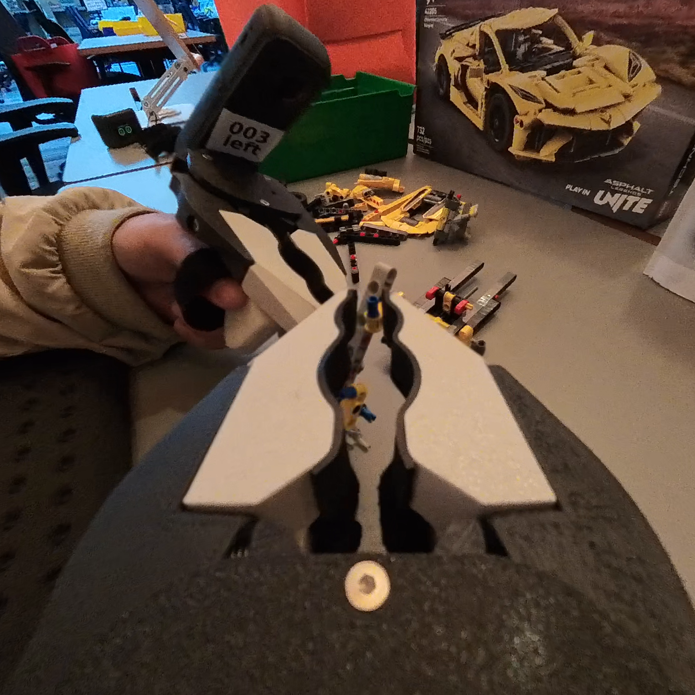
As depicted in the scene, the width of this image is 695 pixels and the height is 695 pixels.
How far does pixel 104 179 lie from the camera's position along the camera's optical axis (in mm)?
652

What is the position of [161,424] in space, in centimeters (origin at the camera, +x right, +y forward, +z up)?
(-12.5, 26.4, -5.1)

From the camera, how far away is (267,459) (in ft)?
0.242

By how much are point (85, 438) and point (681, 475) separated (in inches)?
13.66

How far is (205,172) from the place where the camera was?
0.655 ft

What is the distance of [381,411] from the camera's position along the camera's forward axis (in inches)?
9.86

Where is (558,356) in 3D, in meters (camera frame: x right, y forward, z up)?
(0.161, 0.266, -0.006)

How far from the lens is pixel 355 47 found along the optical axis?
670 mm

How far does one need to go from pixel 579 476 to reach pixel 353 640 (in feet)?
0.157

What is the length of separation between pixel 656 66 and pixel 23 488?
1.893 feet

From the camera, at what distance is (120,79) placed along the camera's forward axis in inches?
112.52

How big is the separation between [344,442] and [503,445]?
0.033 m

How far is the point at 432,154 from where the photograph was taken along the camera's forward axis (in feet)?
1.890

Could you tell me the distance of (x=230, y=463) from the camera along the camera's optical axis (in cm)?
7.3

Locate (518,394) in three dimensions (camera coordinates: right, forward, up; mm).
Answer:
(41, 84, -11)

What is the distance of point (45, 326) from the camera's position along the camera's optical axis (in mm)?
279

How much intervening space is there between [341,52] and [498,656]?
85.5 centimetres
